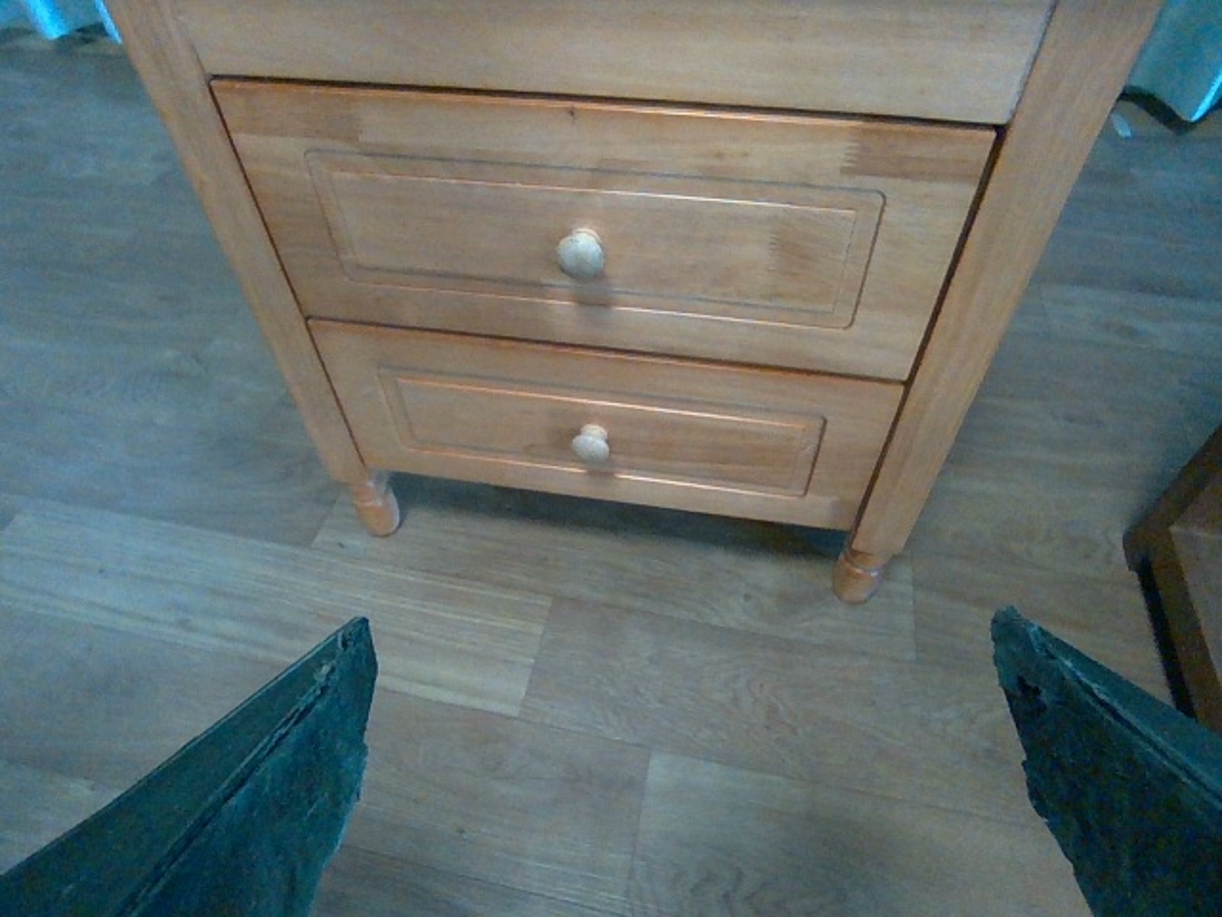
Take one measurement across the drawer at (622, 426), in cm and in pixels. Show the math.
Actual size ≈ 38.7 cm
Edges: (338, 393), (877, 457)
Size in the image = √((877 − 338)² + (457 − 393)²) = 543 px
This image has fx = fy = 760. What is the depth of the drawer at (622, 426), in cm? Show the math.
Depth = focal length × actual size ÷ size in the image = 760 × 38.7 ÷ 543 = 54.2 cm
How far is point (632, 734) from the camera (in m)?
0.576
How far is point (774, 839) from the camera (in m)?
0.523
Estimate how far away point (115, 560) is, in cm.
69.3
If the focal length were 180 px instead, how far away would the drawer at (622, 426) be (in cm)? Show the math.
Depth = focal length × actual size ÷ size in the image = 180 × 38.7 ÷ 543 = 12.8 cm
